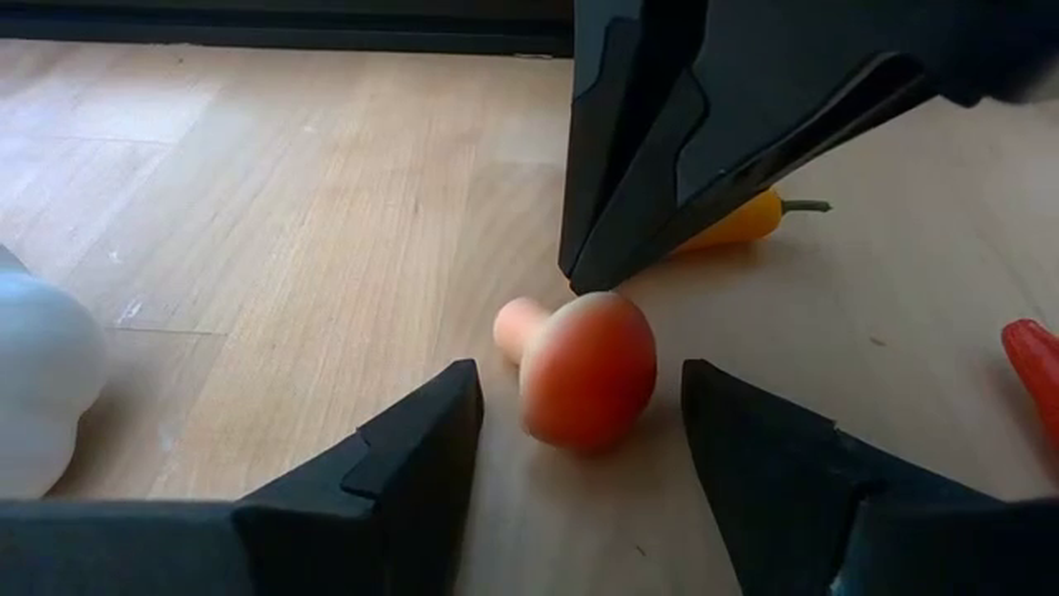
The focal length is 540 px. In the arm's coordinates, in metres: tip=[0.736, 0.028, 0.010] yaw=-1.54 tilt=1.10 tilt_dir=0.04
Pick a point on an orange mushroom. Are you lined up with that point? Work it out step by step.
Orange mushroom: pixel (583, 368)
Where the gripper would land if lowered straight down: (583, 396)
Offset right in the image: about -0.002 m
Offset up in the image: about -0.010 m, ignoring height (the point only appears above the landing spot because of the viewpoint)
Image right, in the arm's axes = (cos(yaw), sin(yaw)) = (cos(-1.54), sin(-1.54)) = (0.031, -1.000)
Image up, in the arm's axes = (-sin(yaw), cos(yaw)) = (1.000, 0.031)
Move = offset right * image right + offset up * image up = -0.002 * (0.031, -1.000) + (-0.010) * (1.000, 0.031) = (-0.010, 0.002) m
New position = tip + move = (0.736, 0.028) + (-0.010, 0.002) = (0.726, 0.030) m
Distance to move = sqrt((-0.010)^2 + 0.002^2) = 0.010 m
Lined up (within 0.02 m)? 0.010 < 0.02, so yes
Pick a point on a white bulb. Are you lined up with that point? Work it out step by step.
White bulb: pixel (35, 384)
Where the gripper would land if lowered straight down: (583, 396)
Offset right in the image: about -0.094 m
Offset up in the image: about -0.011 m, ignoring height (the point only appears above the landing spot because of the viewpoint)
Image right, in the arm's axes = (cos(yaw), sin(yaw)) = (cos(-1.54), sin(-1.54)) = (0.031, -1.000)
Image up, in the arm's axes = (-sin(yaw), cos(yaw)) = (1.000, 0.031)
Move = offset right * image right + offset up * image up = -0.094 * (0.031, -1.000) + (-0.011) * (1.000, 0.031) = (-0.014, 0.094) m
New position = tip + move = (0.736, 0.028) + (-0.014, 0.094) = (0.722, 0.122) m
Distance to move = sqrt((-0.014)^2 + 0.094^2) = 0.095 m
Lined up (within 0.02 m)? 0.095 >= 0.02, so no
